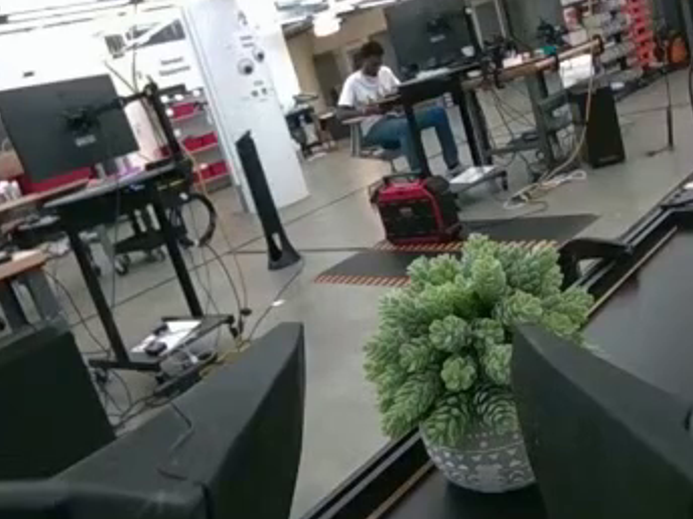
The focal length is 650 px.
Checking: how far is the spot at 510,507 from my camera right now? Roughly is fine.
around 0.4 m
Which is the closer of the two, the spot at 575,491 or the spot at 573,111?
the spot at 575,491
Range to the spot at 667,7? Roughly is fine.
around 4.1 m
